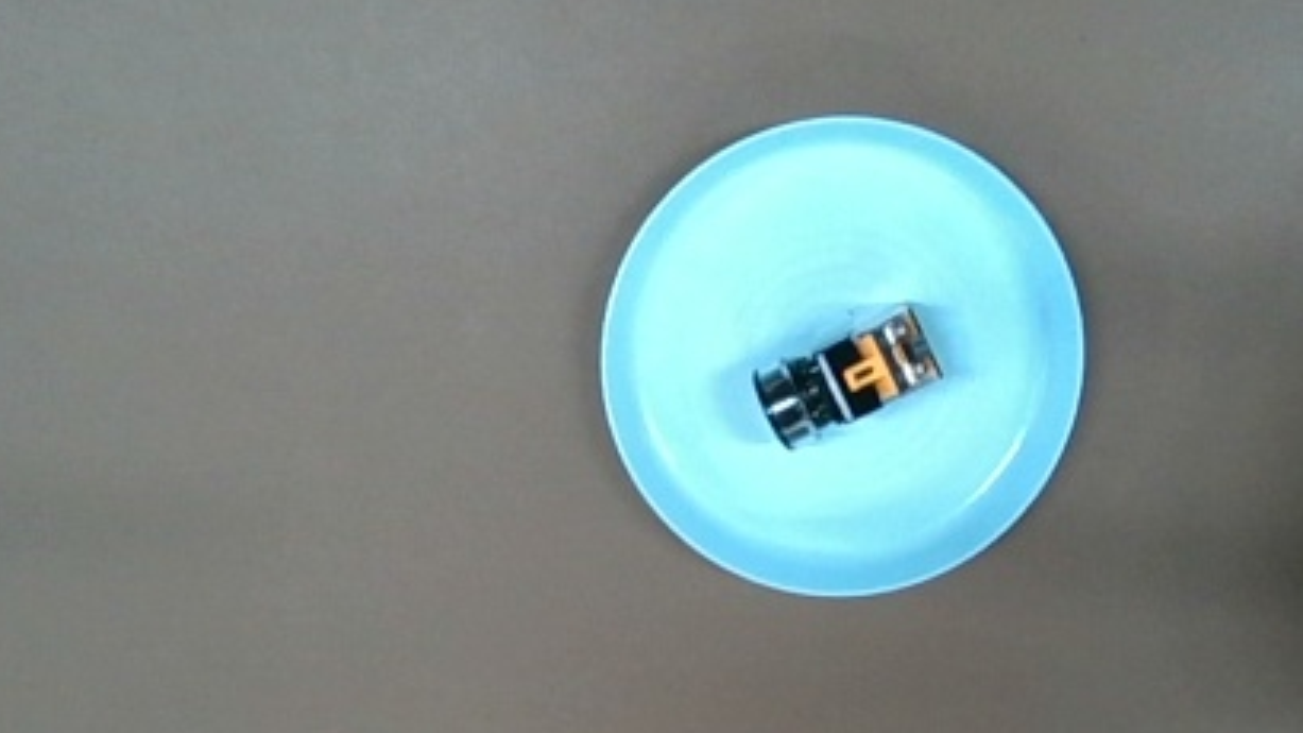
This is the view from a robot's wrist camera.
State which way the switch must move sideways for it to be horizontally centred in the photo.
Left
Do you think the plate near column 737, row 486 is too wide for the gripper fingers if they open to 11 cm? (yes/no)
Yes
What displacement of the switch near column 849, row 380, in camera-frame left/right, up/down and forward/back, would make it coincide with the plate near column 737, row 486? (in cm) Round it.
4 cm left / 4 cm down / 5 cm forward
